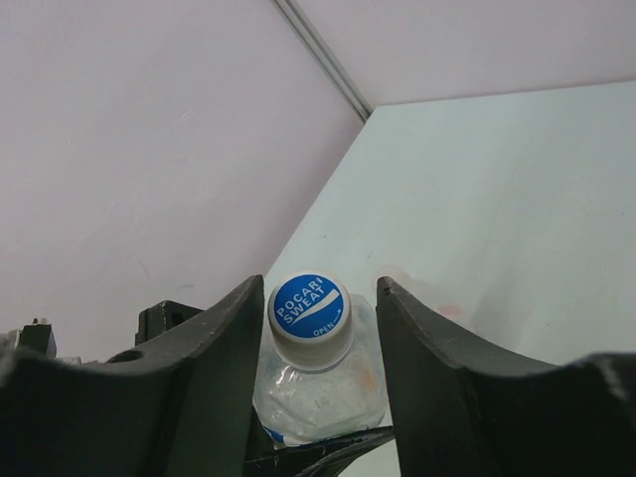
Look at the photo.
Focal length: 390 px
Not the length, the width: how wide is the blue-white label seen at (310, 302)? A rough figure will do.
approx. 3 centimeters
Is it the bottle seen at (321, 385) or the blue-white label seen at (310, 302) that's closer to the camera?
the blue-white label
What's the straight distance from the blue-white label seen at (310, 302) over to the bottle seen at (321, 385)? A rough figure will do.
approx. 5 centimeters
